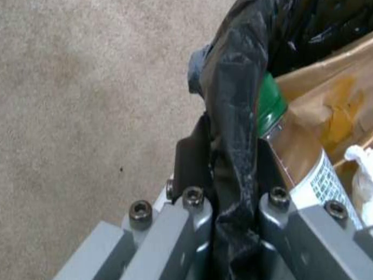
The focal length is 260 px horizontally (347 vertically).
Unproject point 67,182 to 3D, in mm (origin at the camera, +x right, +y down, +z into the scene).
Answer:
(-184, 49, 414)

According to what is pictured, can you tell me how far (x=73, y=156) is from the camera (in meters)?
0.428

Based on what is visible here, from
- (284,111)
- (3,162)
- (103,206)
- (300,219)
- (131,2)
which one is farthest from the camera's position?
(131,2)

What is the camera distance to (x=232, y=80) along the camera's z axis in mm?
99

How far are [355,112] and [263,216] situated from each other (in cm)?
11.1

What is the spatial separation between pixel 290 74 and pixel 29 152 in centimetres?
38.4

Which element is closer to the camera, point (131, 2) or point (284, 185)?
point (284, 185)

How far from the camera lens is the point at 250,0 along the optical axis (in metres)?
0.127

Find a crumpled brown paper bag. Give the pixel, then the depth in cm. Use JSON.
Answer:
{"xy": [368, 82], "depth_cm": 15.4}

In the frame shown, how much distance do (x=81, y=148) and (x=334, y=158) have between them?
1.253 ft

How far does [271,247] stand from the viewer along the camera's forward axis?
8.8 cm

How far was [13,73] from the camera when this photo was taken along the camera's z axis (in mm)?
411

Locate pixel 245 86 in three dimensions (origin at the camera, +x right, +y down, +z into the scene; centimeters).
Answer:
(2.2, -1.5, 9.9)

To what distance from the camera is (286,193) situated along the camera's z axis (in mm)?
92

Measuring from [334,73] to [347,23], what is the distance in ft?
0.074

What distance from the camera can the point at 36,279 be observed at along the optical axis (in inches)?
14.31

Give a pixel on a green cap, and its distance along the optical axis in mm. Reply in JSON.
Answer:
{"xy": [270, 102], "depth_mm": 138}

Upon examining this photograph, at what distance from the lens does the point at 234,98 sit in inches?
3.82

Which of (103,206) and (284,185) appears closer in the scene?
(284,185)
